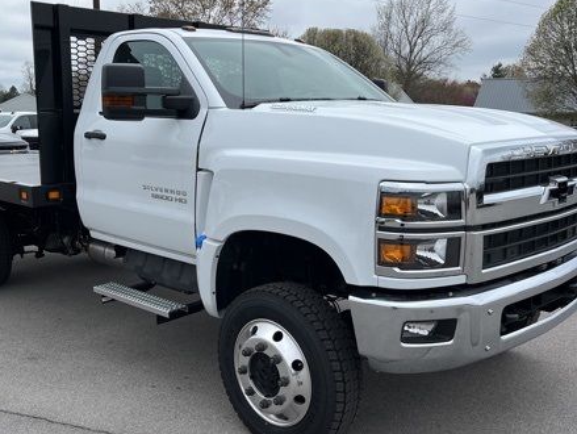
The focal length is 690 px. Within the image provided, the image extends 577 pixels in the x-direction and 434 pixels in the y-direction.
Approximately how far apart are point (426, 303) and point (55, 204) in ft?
10.6

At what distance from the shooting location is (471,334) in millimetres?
3128

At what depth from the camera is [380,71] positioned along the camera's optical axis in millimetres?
52953

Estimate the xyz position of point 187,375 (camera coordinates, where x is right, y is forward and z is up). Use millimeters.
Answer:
(-680, 4579, -1064)

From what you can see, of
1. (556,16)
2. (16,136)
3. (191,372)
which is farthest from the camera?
(556,16)

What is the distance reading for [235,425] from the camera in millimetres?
3851

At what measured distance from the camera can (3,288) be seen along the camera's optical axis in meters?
6.65

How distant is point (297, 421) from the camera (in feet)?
11.3

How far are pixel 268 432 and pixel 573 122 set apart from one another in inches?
1716

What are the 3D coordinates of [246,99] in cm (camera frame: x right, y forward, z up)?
(-25, 403, 69)

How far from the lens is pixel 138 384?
4391 mm

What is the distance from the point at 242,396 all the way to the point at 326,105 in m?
1.66

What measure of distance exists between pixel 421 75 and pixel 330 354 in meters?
58.1

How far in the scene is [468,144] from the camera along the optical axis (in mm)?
3073

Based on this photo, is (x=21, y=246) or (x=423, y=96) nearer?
(x=21, y=246)

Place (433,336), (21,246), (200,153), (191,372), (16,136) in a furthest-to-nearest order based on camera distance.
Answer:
(16,136)
(21,246)
(191,372)
(200,153)
(433,336)

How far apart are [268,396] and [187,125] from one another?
63.7 inches

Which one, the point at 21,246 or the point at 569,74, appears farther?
the point at 569,74

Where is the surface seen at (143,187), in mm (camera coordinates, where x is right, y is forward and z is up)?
(-931, 4382, 191)

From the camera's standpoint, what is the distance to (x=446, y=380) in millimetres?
4590

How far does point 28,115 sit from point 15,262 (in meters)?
15.0

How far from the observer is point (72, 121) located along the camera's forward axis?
5.11 m

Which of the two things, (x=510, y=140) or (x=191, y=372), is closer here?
(x=510, y=140)
